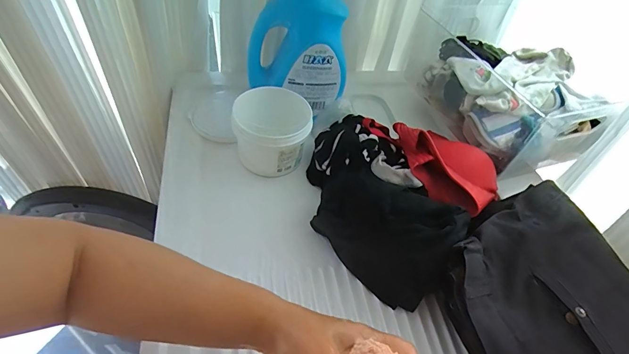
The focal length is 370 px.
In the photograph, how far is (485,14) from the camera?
75.4 centimetres

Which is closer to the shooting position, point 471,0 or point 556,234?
point 556,234

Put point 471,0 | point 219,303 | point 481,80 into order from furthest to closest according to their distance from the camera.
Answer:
1. point 471,0
2. point 481,80
3. point 219,303

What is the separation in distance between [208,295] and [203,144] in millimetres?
410

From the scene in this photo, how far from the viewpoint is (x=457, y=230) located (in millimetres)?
449

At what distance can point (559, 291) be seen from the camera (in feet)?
1.407

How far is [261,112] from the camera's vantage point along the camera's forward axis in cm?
57.3

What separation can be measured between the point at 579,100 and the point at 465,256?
39.7 cm

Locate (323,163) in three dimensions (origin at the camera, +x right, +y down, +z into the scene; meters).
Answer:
(0.015, -0.021, 0.578)

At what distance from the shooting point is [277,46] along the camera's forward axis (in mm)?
673

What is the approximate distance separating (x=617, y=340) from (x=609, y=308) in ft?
0.108

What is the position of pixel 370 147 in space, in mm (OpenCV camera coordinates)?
(88, -47, 579)

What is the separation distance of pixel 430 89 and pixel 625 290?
43.5 centimetres

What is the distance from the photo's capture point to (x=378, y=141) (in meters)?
0.592

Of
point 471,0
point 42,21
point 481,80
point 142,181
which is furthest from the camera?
point 142,181

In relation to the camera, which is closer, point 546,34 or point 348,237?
point 348,237

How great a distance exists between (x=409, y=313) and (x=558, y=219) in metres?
0.226

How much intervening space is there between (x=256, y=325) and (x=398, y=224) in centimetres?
21.1

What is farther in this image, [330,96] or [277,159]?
[330,96]

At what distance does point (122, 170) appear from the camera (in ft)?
2.644

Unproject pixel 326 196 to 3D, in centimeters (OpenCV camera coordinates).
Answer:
(1.8, 2.7, 51.3)

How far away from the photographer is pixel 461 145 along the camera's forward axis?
1.906 ft

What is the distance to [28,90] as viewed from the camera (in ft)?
2.006
